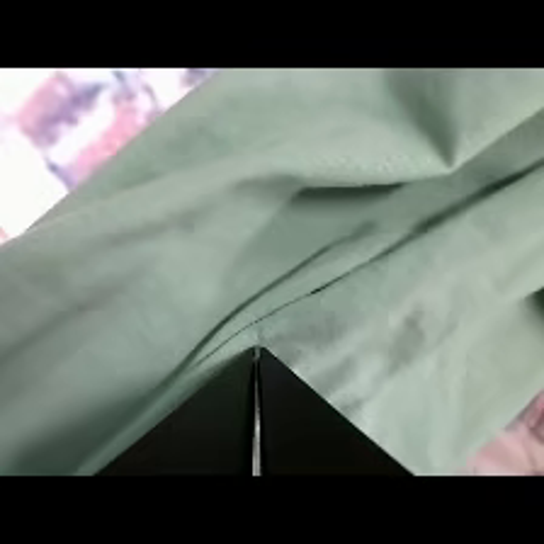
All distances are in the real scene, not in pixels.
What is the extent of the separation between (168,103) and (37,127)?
0.041m

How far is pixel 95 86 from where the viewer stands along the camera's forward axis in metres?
0.175

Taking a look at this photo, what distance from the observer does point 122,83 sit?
0.179 meters

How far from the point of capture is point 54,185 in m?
0.176

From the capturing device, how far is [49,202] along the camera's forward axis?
0.580 feet

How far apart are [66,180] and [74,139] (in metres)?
0.013

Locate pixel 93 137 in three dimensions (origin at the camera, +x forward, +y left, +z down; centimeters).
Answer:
(17.8, 4.9, -4.4)

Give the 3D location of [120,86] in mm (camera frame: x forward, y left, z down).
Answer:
(179, 41, -60)

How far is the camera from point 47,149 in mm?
173

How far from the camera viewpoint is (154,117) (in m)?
0.185

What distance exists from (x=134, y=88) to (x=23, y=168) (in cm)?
4.2

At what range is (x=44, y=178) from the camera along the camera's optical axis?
173 mm

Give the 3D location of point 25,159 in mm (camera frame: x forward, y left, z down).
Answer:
(170, 66, -36)

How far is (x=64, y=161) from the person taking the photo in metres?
0.176

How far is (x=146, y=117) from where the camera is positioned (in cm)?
18.4
